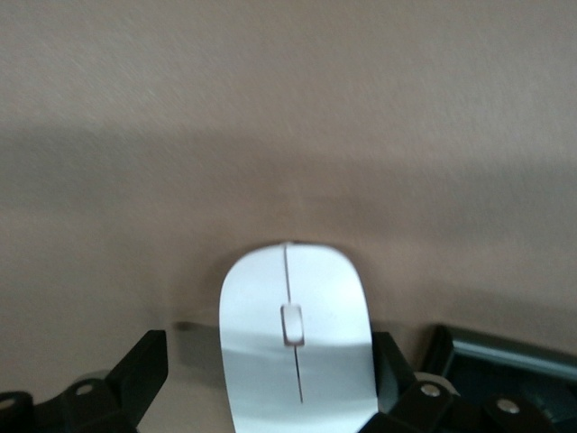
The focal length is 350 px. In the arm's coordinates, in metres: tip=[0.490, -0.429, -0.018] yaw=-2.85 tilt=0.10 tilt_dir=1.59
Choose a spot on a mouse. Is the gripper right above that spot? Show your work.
Mouse: pixel (296, 343)
Going straight down, the gripper lands at: (269, 352)
Gap right in the picture ≈ 0.014 m
Gap up in the picture ≈ 0.025 m
Picture right, in the arm's axes = (cos(yaw), sin(yaw)) = (cos(-2.85), sin(-2.85)) = (-0.958, -0.287)
Picture up, in the arm's axes = (-sin(yaw), cos(yaw)) = (0.287, -0.958)
Move = gap right × picture right + gap up × picture up = 0.014 × (-0.958, -0.287) + 0.025 × (0.287, -0.958) = (-0.006, -0.028) m
New position = tip + move = (0.490, -0.429) + (-0.006, -0.028) = (0.484, -0.457) m
Length of the move = √((-0.006)² + (-0.028)²) = 0.029 m
Lined up (within 0.02 m)? 0.029 ≥ 0.02, so no
